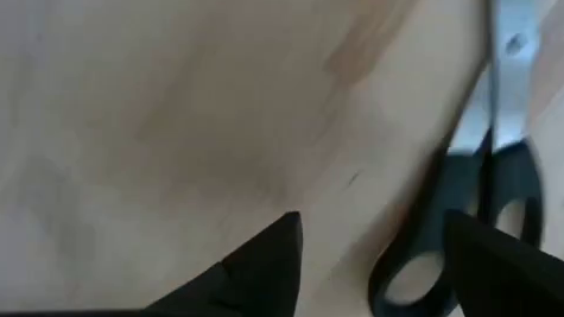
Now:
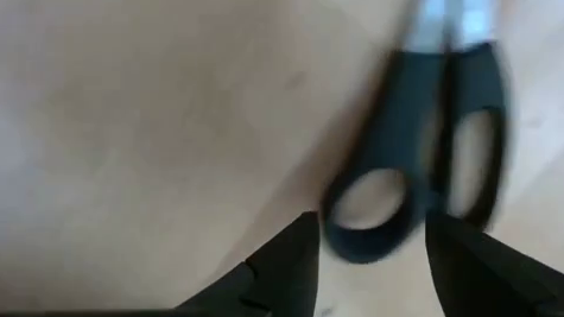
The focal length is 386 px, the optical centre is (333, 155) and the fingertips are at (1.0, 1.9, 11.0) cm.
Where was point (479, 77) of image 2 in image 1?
[514, 172]
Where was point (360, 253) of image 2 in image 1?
out of view
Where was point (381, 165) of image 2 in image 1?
[425, 252]
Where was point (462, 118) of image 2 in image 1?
[500, 208]
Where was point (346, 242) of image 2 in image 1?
out of view
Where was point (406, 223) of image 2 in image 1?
[447, 298]
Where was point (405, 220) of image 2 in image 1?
[446, 295]
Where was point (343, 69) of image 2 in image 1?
[391, 168]
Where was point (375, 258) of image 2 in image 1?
out of view
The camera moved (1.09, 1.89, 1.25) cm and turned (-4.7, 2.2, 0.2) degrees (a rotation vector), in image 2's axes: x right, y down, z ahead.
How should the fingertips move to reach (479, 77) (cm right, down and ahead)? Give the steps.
Match in image 1: (514, 172)
Lens distortion: small
Corrected for the turn = (514, 172) rotated by (4.7, -2.2, -0.2) degrees = (496, 140)
Parallax in y = 140 − 77 = 63 px
Pixels from centre = 140 − 155 = -15 px
Depth = (focal length × move down − pixels from centre × move ahead) / parallax = (386 × 1.89 − (-15) × 1.25) / 63 = (729.54 − (-18.75)) / 63 = 748.29 / 63 = 11.9 cm
Right of the camera = (x − centre x) × depth / focal length = (479 − 333) × 11.9 / 386 = 4.5 cm
Down from the camera = (y − centre y) × depth / focal length = (77 − 155) × 11.9 / 386 = -2.4 cm
Offset = (right, down, depth) − fingertips = (4.5, -2.4, 11.9) − (1.0, 1.9, 11.0) = (3.5, -4.3, 0.9) cm
Between the fingers? no
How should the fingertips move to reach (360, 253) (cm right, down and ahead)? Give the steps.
Match in image 1: out of view, so can't triangulate
Depth by eye ≈ 13.7 cm
Right of the camera = (x − centre x) × depth / focal length = (360 − 333) × 13.7 / 386 = 1.0 cm
Down from the camera = (y − centre y) × depth / focal length = (253 − 155) × 13.7 / 386 = 3.5 cm
Offset = (right, down, depth) − fingertips = (1.0, 3.5, 13.7) − (1.0, 1.9, 11.0) = (0.0, 1.6, 2.7) cm
Between the fingers? no
